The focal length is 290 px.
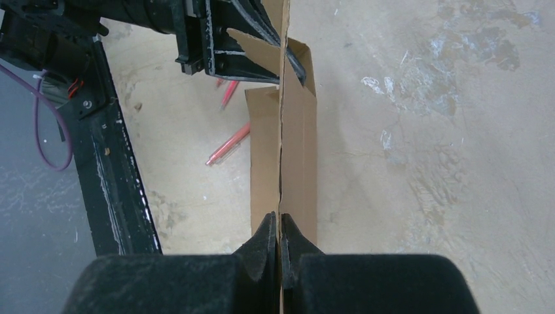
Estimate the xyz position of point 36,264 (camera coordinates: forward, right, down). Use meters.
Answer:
(0.486, -0.425, 0.181)

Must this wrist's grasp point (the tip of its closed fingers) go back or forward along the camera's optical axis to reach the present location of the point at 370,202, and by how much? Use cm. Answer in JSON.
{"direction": "forward", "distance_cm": 20.2}

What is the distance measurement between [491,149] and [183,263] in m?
0.377

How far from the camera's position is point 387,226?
339 mm

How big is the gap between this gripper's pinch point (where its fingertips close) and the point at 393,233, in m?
0.238

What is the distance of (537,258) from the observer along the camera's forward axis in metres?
0.293

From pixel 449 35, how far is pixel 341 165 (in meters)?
0.207

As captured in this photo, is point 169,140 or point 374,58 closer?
point 374,58

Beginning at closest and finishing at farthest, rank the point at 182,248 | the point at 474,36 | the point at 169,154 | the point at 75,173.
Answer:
the point at 474,36 < the point at 182,248 < the point at 169,154 < the point at 75,173

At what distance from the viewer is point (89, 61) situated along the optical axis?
1.655 ft

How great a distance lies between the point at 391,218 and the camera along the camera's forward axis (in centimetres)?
33.9

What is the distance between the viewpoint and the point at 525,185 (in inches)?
11.97

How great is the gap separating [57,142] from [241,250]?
575mm

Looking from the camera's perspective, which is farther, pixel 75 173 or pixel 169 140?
pixel 75 173

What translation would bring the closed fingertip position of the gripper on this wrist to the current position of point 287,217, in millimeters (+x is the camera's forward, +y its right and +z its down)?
(-16, 5, -10)

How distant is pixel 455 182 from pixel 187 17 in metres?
0.323

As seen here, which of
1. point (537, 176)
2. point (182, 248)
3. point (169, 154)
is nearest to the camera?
point (537, 176)

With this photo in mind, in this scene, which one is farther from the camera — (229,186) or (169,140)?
(169,140)

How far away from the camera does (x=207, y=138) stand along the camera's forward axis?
426mm

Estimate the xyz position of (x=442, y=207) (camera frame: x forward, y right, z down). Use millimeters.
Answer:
(325, 184, 55)

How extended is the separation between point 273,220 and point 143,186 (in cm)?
39.3

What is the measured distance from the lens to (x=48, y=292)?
1.543 ft

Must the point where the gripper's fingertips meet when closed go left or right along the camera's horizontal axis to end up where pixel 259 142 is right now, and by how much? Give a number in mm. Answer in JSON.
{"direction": "left", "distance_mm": 24}

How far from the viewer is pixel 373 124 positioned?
1.176ft

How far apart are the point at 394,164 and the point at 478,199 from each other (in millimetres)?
96

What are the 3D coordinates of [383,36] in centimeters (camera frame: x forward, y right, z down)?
(36.9, 13.2, -16.1)

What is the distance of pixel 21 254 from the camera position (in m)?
0.500
